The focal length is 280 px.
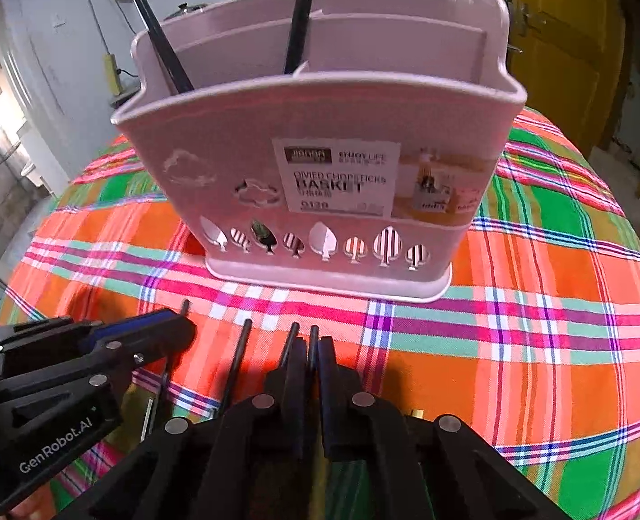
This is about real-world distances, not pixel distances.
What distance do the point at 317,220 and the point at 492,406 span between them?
0.118 meters

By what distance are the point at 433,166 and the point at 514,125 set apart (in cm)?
27.7

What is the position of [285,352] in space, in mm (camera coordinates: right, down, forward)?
(-16, 44, 127)

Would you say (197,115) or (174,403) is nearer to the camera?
(197,115)

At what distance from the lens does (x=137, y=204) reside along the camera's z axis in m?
0.212

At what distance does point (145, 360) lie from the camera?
10.4 centimetres

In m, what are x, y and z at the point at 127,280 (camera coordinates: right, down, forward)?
(-0.139, 0.013, 0.165)

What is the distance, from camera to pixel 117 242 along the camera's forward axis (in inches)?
7.43

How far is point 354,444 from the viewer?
0.207 ft

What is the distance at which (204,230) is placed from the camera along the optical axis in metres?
0.134

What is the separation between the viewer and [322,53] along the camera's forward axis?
8.7 cm

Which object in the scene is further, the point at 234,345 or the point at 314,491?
the point at 234,345

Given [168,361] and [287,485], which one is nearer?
[287,485]

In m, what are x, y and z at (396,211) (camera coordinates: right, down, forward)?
(0.028, -0.018, 0.097)

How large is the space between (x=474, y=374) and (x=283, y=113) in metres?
0.132

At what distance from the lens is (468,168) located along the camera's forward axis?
7.3cm

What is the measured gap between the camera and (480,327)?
0.122m

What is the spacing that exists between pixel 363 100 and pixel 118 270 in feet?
0.663

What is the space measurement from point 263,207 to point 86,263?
0.200m

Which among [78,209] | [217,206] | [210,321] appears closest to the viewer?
[217,206]

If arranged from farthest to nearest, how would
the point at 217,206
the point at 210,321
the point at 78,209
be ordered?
1. the point at 78,209
2. the point at 210,321
3. the point at 217,206

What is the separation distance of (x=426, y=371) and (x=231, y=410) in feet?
0.290

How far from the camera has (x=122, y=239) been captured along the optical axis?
19.0 cm
